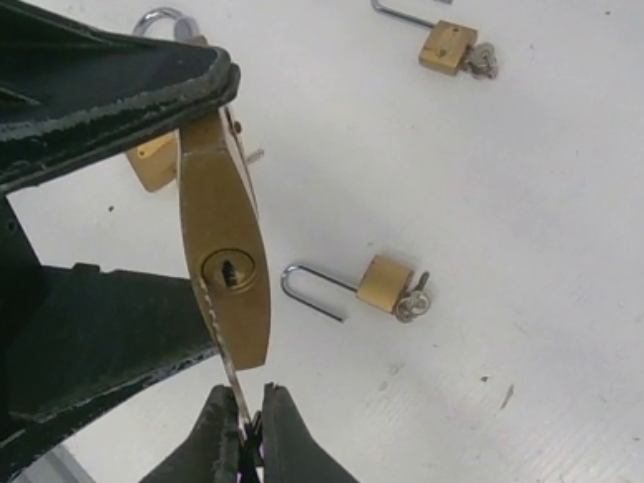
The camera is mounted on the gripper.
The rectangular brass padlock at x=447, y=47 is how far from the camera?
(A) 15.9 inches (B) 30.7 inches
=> (A) 15.9 inches
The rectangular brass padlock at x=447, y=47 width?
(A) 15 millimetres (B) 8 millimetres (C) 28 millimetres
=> (C) 28 millimetres
